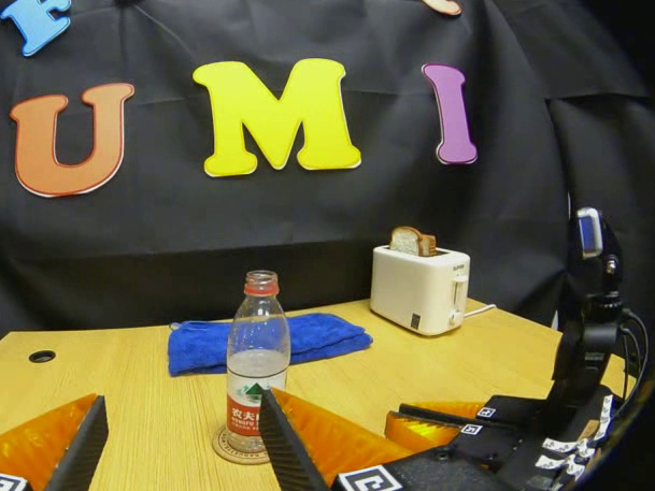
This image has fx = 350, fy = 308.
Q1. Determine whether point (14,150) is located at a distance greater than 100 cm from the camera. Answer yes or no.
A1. No.

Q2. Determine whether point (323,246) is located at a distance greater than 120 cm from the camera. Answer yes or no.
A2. No.

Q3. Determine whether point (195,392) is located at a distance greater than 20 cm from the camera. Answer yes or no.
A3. Yes.

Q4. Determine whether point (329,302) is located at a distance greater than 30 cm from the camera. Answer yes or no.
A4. Yes.

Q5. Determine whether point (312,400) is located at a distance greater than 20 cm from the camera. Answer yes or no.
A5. Yes.

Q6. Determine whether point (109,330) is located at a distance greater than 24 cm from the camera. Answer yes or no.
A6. Yes.

